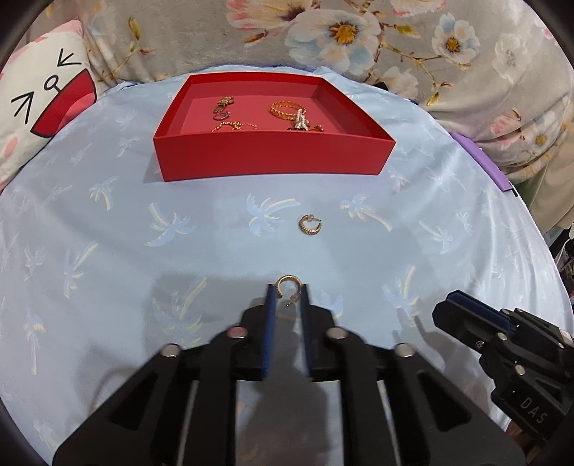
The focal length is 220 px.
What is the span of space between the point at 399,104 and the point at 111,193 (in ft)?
1.81

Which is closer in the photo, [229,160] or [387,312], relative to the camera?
[387,312]

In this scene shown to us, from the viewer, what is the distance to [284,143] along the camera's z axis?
0.18 meters

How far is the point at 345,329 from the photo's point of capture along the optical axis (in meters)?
0.08

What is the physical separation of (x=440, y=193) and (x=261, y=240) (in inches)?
10.16

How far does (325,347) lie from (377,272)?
0.338 ft

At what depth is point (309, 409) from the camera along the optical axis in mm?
94

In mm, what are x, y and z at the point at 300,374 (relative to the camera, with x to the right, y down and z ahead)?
(8, 82, 108)

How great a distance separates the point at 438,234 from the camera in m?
0.20

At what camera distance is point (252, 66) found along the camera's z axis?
406mm

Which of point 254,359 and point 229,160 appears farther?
point 229,160

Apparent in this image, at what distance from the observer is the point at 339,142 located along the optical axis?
19.5 cm

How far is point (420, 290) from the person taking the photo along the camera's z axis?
0.506ft

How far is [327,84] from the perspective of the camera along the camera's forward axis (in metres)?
0.32

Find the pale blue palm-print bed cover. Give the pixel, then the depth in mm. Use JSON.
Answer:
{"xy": [108, 251], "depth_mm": 130}

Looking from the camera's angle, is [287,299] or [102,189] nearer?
[287,299]

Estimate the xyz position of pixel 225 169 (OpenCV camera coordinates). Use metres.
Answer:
(-0.057, -0.059, 0.192)

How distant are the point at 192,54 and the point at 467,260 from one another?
2.062 feet
